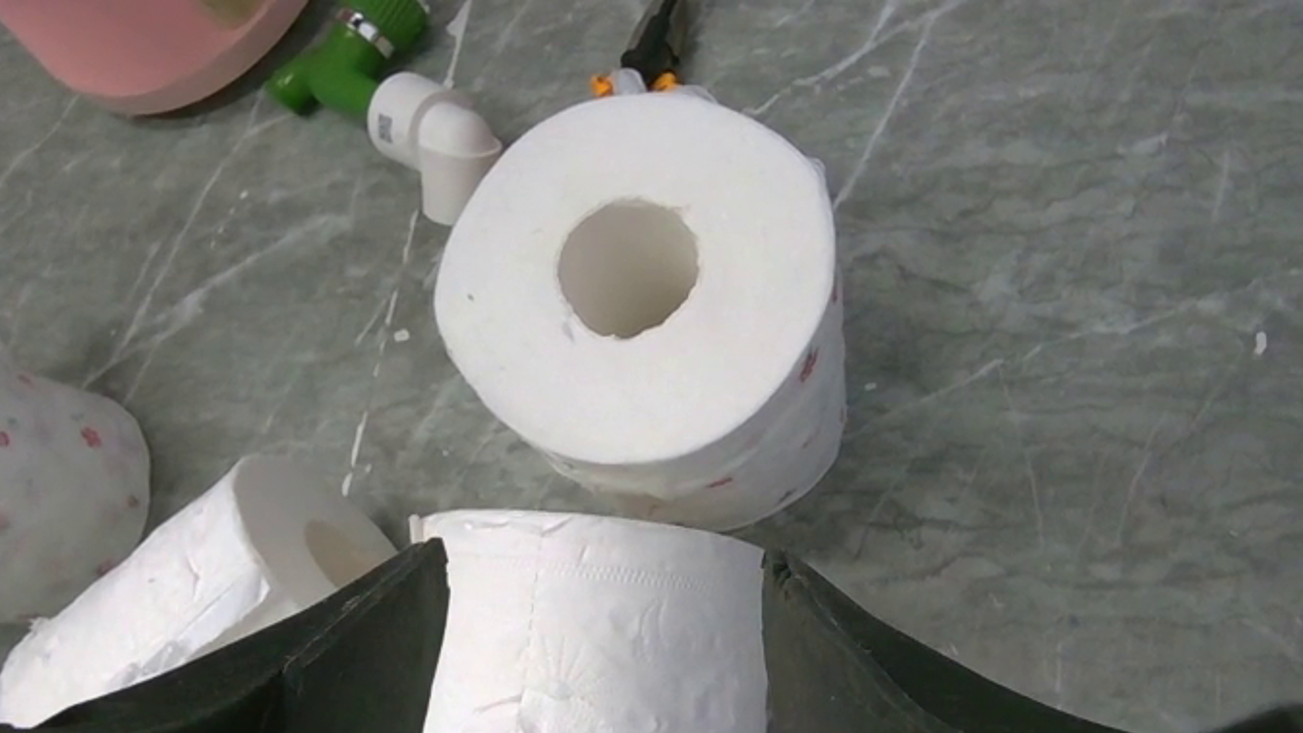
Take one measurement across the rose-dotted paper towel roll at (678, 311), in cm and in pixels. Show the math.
True span ≈ 10.9 cm
Endpoints: (437, 311), (839, 311)
Apparent span = 839 − 437 = 402 px
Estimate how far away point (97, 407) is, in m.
0.379
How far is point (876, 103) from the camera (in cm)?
34.2
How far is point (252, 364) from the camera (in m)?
0.392
